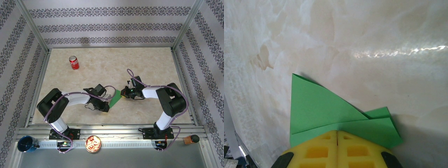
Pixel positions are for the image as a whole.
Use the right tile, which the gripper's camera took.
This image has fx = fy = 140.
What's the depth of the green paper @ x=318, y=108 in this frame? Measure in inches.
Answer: 3.9 in
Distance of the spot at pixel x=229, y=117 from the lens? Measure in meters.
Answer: 0.599 m
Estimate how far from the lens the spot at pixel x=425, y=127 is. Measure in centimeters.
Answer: 5.4 cm
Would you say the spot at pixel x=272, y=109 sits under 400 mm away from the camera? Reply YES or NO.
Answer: YES
